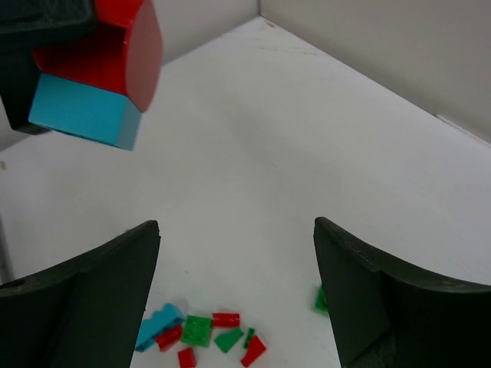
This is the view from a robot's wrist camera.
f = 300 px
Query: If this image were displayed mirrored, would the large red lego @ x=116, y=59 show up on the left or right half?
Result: right
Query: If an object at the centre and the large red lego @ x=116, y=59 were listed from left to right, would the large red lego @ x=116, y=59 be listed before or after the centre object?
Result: before
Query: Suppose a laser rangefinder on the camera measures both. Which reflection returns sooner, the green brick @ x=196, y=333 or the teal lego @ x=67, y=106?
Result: the teal lego
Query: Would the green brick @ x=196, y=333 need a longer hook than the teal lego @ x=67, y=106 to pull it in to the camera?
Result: yes
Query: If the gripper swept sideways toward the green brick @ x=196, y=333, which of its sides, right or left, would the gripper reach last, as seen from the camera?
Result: left
